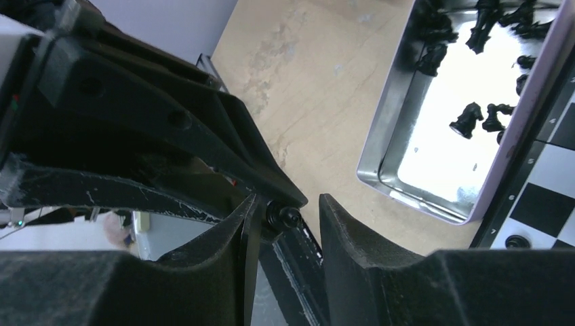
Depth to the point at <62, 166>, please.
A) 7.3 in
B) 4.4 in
B
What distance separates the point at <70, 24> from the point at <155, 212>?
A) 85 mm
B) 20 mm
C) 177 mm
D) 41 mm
A
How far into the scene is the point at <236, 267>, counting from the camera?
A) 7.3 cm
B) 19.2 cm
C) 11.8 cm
A
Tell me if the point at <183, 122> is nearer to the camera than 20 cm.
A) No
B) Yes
B
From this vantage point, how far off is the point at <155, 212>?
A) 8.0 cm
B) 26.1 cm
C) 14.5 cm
C
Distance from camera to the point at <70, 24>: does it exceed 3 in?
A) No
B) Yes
B
